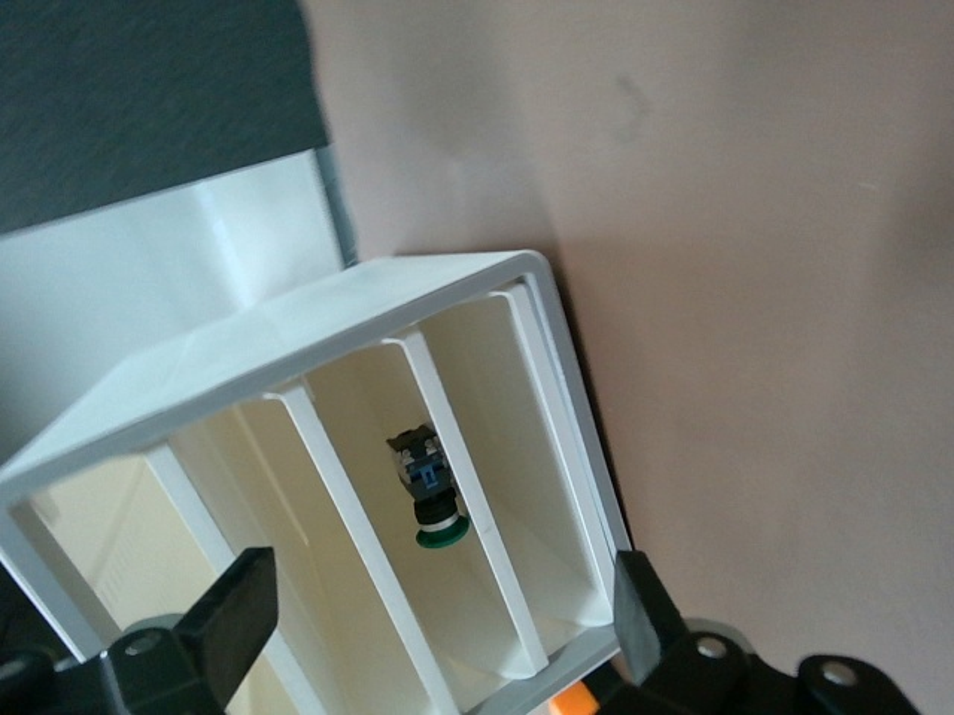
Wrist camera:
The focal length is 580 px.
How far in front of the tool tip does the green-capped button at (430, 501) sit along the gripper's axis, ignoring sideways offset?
Looks like 0.22 m.

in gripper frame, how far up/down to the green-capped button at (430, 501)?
It's 0.05 m down.

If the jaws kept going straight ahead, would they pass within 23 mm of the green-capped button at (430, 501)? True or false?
false

